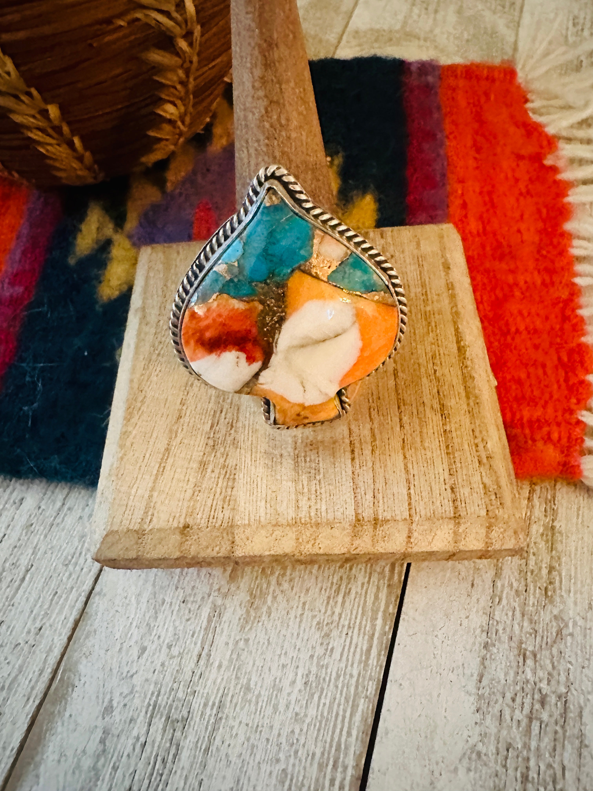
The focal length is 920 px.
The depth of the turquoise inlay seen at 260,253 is 13.4 cm.
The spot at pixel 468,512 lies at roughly 15.2 cm from the camera.
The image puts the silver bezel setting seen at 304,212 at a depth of 13.2 cm.
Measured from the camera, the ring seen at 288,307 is 13.9 cm away.
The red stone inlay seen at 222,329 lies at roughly 14.1 cm from the camera.
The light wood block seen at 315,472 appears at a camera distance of 15.8 cm.
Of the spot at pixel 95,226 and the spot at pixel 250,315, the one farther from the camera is the spot at pixel 95,226.
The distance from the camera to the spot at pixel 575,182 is 22.8 cm.
